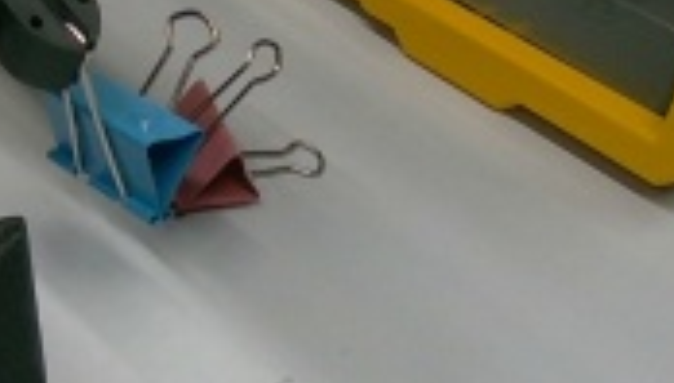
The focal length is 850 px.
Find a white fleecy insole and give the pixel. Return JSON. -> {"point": null}
between the spot at x=373, y=117 and the spot at x=451, y=280 which is further from camera
Return JSON. -> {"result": "spot at x=373, y=117"}
what depth is the red binder clip at
(in centimeters) A rough figure will do. Return JSON. -> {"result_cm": 25}
Are the camera and the blue binder clip more than 15 cm apart? Return JSON. -> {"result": true}
